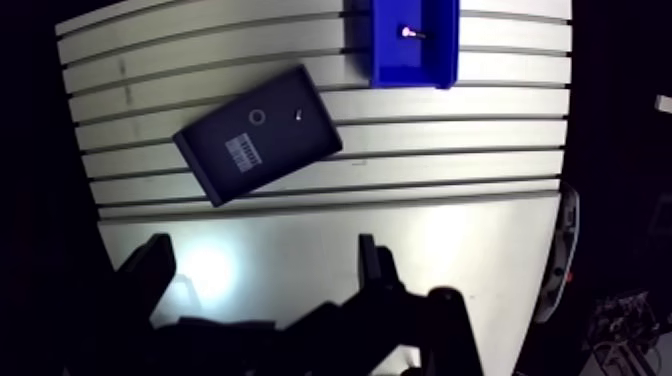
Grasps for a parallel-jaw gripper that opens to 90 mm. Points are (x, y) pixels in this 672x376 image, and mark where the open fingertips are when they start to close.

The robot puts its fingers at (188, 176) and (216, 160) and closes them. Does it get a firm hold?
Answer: Yes

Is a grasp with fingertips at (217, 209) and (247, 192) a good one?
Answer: No

